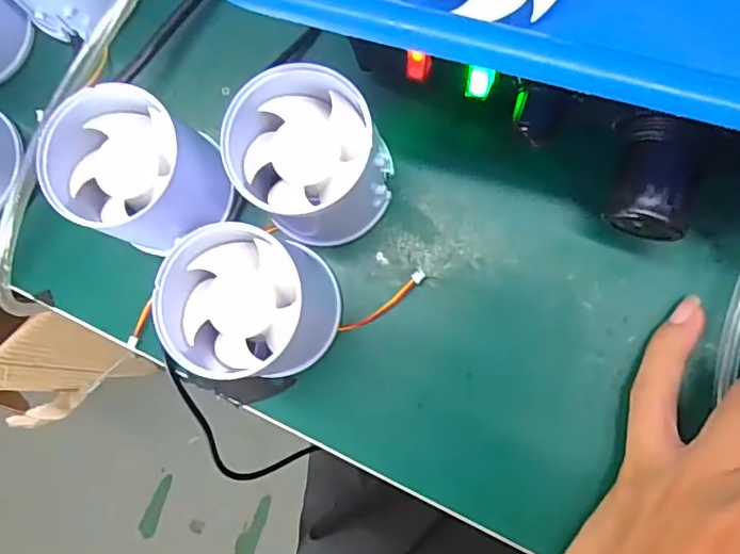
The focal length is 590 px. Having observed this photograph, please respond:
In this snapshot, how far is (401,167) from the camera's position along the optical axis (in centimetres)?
24.3

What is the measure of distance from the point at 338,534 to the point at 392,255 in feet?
0.729

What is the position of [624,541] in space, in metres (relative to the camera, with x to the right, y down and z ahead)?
(0.084, 0.088, 0.197)

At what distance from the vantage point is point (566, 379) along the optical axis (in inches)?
8.99

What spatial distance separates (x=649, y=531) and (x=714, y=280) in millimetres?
93

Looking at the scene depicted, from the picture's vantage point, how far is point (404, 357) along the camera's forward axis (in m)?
0.239

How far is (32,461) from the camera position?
5.003 feet

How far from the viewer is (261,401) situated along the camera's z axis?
0.240 metres

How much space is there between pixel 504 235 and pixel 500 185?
0.066 feet

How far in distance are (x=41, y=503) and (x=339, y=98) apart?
1726 millimetres

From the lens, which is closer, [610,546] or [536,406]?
[610,546]

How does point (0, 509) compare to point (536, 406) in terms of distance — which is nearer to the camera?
point (536, 406)

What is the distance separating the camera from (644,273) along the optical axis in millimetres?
226

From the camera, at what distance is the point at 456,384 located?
23.2cm

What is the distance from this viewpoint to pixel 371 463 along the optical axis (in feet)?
0.769

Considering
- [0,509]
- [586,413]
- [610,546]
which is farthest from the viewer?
[0,509]

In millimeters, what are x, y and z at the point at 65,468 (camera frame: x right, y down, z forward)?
(-817, 514, 1592)

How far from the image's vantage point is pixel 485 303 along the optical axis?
0.233m

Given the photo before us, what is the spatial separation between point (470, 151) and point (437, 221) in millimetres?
31

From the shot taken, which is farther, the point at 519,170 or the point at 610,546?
the point at 519,170

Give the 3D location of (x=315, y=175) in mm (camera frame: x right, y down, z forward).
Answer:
(-19, -36, 210)

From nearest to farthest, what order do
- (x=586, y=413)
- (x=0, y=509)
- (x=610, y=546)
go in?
(x=610, y=546) → (x=586, y=413) → (x=0, y=509)

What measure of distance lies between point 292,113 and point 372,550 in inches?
11.04
